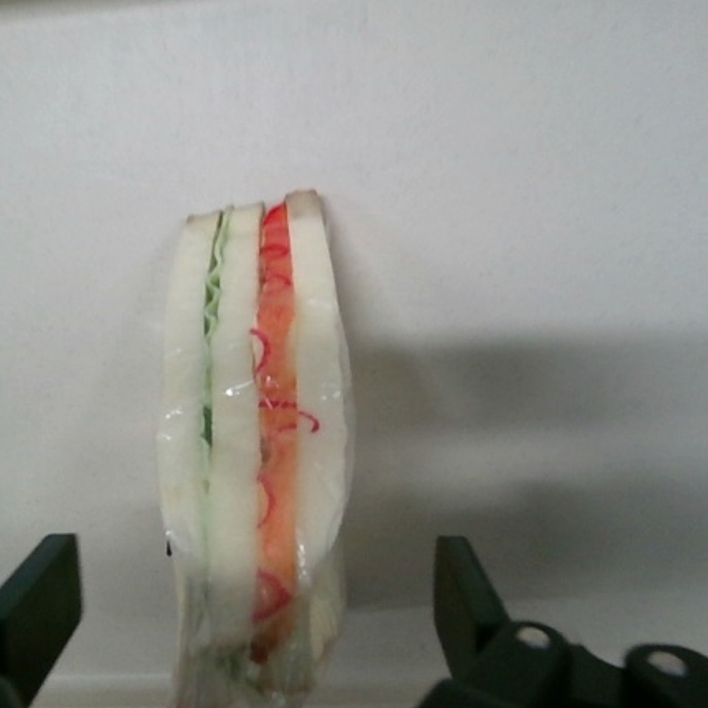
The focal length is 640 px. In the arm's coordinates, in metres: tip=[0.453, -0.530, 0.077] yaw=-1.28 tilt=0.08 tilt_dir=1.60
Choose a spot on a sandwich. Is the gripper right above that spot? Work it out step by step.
Sandwich: pixel (258, 467)
Where the gripper would land: (262, 548)
Error right in the picture ≈ 0.000 m
Error up in the picture ≈ 0.023 m
Picture right, in the arm's axes = (cos(yaw), sin(yaw)) = (cos(-1.28), sin(-1.28)) = (0.287, -0.958)
Picture up, in the arm's axes = (-sin(yaw), cos(yaw)) = (0.958, 0.287)
Move = error right × picture right + error up × picture up = 0.000 × (0.287, -0.958) + 0.023 × (0.958, 0.287) = (0.022, 0.007) m
Target = tip + move = (0.453, -0.530) + (0.022, 0.007) = (0.475, -0.523) m
Length of the move = √(0.022² + 0.007²) = 0.023 m
Lined up (within 0.02 m)? 0.023 ≥ 0.02, so no
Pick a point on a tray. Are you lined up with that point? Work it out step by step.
Tray: pixel (604, 188)
Where the gripper would land: (262, 548)
Error right in the picture ≈ 0.107 m
Error up in the picture ≈ 0.094 m
Picture right, in the arm's axes = (cos(yaw), sin(yaw)) = (cos(-1.28), sin(-1.28)) = (0.287, -0.958)
Picture up, in the arm's axes = (-sin(yaw), cos(yaw)) = (0.958, 0.287)
Move = error right × picture right + error up × picture up = 0.107 × (0.287, -0.958) + 0.094 × (0.958, 0.287) = (0.121, -0.076) m
Target = tip + move = (0.453, -0.530) + (0.121, -0.076) = (0.574, -0.606) m
Length of the move = √(0.121² + (-0.076)²) = 0.143 m
Lined up (within 0.02 m)? 0.143 ≥ 0.02, so no
